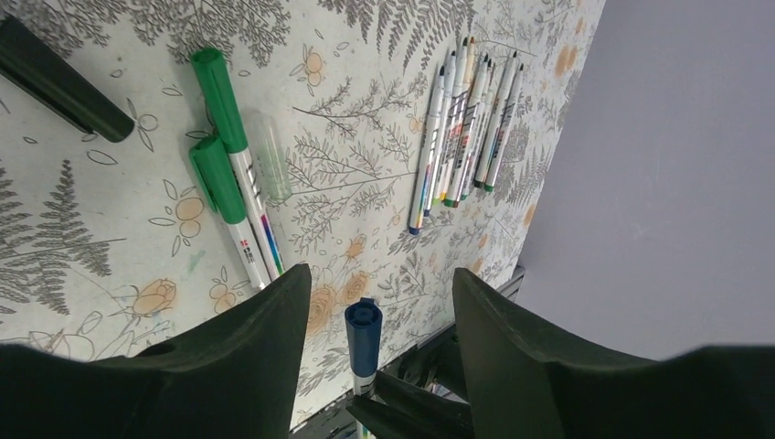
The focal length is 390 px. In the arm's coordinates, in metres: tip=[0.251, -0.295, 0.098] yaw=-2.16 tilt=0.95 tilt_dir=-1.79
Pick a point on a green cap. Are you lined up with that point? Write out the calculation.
Green cap: at (208, 61)
Going straight down, the gripper lands at: (253, 207)
Error right in the picture ≈ -0.006 m
Error up in the picture ≈ 0.068 m
Picture right, in the arm's axes = (cos(yaw), sin(yaw)) = (cos(-2.16), sin(-2.16)) = (-0.556, -0.831)
Picture up, in the arm's axes = (-sin(yaw), cos(yaw)) = (0.831, -0.556)
Move = error right * picture right + error up * picture up = -0.006 * (-0.556, -0.831) + 0.068 * (0.831, -0.556) = (0.060, -0.033) m
New position = tip + move = (0.251, -0.295) + (0.060, -0.033) = (0.311, -0.328) m
Distance to move = sqrt(0.060^2 + (-0.033)^2) = 0.068 m
Lined up (within 0.02 m)? 0.068 >= 0.02, so no
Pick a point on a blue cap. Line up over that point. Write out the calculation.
Blue cap: at (362, 313)
Going straight down, the gripper lands at: (253, 207)
Error right in the picture ≈ -0.021 m (as if seen from straight overhead; perspective puts the point's pixel right of the landing spot)
Error up in the picture ≈ 0.001 m
Picture right, in the arm's axes = (cos(yaw), sin(yaw)) = (cos(-2.16), sin(-2.16)) = (-0.556, -0.831)
Picture up, in the arm's axes = (-sin(yaw), cos(yaw)) = (0.831, -0.556)
Move = error right * picture right + error up * picture up = -0.021 * (-0.556, -0.831) + 0.001 * (0.831, -0.556) = (0.013, 0.017) m
New position = tip + move = (0.251, -0.295) + (0.013, 0.017) = (0.264, -0.278) m
Distance to move = sqrt(0.013^2 + 0.017^2) = 0.021 m
Lined up before the move (within 0.02 m)? 0.021 >= 0.02, so no
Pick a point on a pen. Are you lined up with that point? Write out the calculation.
Pen: at (208, 157)
Going straight down, the gripper lands at: (253, 207)
Error right in the picture ≈ -0.015 m
Error up in the picture ≈ 0.031 m
Picture right, in the arm's axes = (cos(yaw), sin(yaw)) = (cos(-2.16), sin(-2.16)) = (-0.556, -0.831)
Picture up, in the arm's axes = (-sin(yaw), cos(yaw)) = (0.831, -0.556)
Move = error right * picture right + error up * picture up = -0.015 * (-0.556, -0.831) + 0.031 * (0.831, -0.556) = (0.034, -0.005) m
New position = tip + move = (0.251, -0.295) + (0.034, -0.005) = (0.285, -0.300) m
Distance to move = sqrt(0.034^2 + (-0.005)^2) = 0.034 m
Lined up (within 0.02 m)? 0.034 >= 0.02, so no
